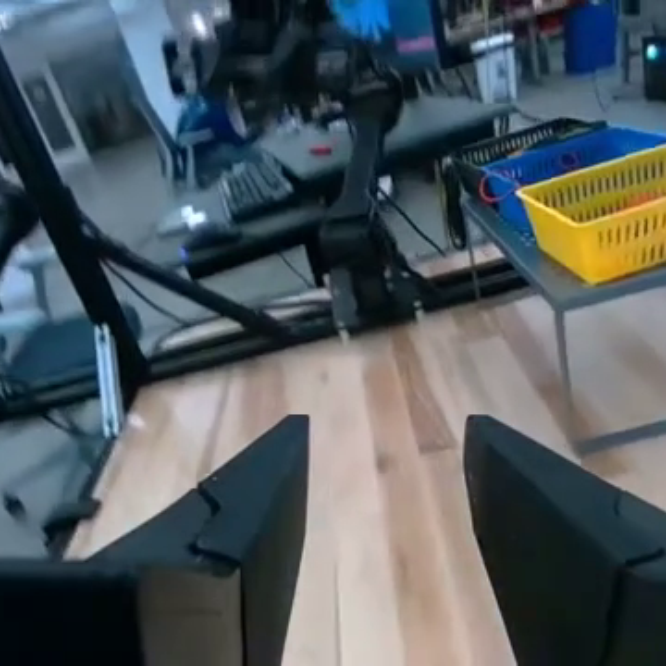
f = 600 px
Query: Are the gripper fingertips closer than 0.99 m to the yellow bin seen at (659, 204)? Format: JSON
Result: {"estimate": true}
